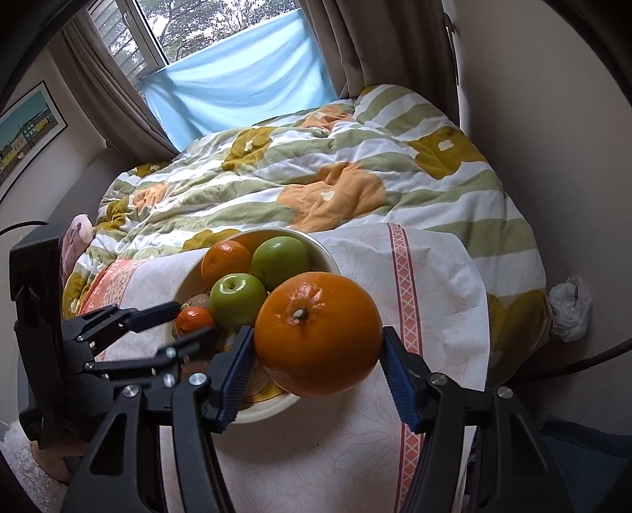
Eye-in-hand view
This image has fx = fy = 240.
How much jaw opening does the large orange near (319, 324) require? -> 0.055 meters or so.
